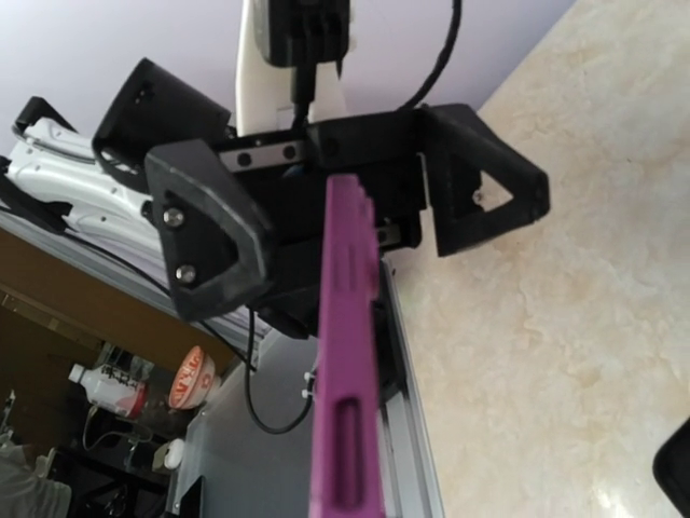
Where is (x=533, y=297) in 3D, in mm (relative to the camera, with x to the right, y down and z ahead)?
(147, 29, 405)

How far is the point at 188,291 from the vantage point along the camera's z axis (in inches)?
7.61

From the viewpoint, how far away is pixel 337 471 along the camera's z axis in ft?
0.195

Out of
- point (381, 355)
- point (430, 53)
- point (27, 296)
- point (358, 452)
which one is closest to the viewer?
point (358, 452)

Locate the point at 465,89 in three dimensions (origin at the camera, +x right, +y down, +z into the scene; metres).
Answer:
(0.154, -0.209, 0.650)

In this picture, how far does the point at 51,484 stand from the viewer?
97.26 inches

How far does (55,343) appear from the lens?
4.688 meters

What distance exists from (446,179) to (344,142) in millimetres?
46

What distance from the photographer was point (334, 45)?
21.0cm

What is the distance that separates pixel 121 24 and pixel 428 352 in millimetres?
493

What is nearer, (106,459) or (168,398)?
(168,398)

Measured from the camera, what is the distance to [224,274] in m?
0.171

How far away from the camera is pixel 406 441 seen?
1.460ft

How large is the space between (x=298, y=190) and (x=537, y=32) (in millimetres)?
520

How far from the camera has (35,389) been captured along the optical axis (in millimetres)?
3904

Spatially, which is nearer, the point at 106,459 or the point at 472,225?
the point at 472,225

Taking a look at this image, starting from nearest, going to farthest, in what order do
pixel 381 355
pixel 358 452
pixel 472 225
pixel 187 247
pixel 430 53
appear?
pixel 358 452, pixel 187 247, pixel 472 225, pixel 381 355, pixel 430 53

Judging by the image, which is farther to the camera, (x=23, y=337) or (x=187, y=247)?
(x=23, y=337)

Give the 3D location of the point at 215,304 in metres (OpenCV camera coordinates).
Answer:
(-0.041, 0.015, 0.180)

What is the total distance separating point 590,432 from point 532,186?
0.198m

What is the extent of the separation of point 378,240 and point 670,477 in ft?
0.635

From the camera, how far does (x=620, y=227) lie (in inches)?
14.21

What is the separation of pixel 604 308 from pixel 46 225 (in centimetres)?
48.1
